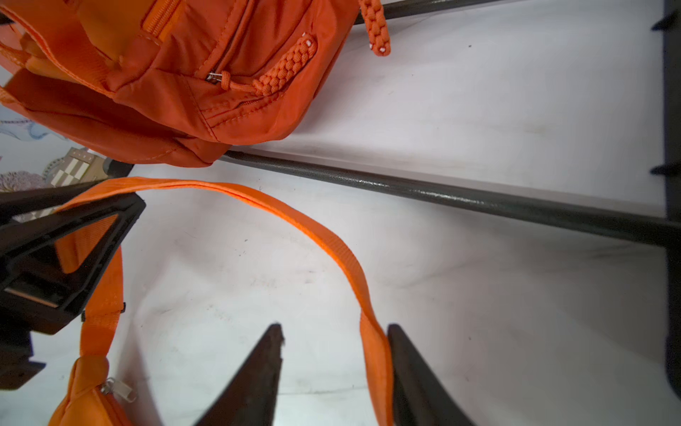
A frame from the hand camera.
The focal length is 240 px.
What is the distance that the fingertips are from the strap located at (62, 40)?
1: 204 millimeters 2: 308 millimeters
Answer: 1: 204 millimeters
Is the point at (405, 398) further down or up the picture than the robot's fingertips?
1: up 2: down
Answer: 2: down
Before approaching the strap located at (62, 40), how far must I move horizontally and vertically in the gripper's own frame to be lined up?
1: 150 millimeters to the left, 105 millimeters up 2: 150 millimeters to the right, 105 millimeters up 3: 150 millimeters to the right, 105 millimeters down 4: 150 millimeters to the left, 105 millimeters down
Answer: 1: 150 millimeters to the left, 105 millimeters up
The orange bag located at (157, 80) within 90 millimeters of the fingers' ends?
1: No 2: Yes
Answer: 1: No
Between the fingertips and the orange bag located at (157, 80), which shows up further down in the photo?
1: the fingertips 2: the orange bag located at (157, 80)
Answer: 1: the fingertips
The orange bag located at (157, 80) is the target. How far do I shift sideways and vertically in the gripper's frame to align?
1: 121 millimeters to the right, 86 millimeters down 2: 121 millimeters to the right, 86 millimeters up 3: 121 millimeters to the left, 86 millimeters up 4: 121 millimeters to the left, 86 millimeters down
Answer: 3: 121 millimeters to the left, 86 millimeters up
